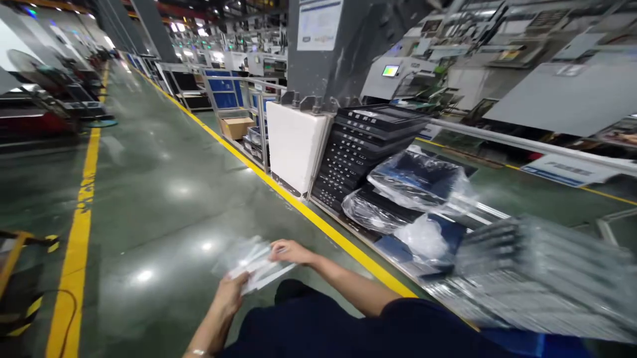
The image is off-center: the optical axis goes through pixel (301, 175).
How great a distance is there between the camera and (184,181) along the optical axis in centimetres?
163.5

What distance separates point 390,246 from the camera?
1133 mm

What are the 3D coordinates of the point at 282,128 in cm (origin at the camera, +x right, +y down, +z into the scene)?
(-14.7, -48.7, 121.1)

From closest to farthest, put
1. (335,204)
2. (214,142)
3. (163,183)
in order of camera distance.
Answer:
(335,204) → (163,183) → (214,142)

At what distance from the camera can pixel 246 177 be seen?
1.988 m

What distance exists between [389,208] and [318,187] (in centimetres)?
62.7

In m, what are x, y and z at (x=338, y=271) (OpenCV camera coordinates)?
(0.089, 0.301, 0.373)

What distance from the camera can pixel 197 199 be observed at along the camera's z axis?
1484mm

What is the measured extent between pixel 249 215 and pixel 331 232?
0.820 m

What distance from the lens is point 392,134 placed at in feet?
2.596

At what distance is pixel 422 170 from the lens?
44.37 inches

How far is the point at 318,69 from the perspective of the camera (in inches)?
35.57

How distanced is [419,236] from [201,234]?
1756 mm

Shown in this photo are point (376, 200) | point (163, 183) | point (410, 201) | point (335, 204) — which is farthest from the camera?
point (163, 183)

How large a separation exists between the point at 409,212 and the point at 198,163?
2.213 metres

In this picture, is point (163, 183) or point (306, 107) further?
point (163, 183)

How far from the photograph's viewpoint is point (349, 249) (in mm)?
1354

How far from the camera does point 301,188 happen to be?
1606mm

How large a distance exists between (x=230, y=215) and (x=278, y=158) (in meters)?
0.863

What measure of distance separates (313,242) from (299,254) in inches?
42.48

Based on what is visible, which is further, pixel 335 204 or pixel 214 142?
pixel 214 142

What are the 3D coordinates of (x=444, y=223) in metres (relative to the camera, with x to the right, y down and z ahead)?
(1.156, 0.504, 1.263)

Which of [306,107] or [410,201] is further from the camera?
[306,107]
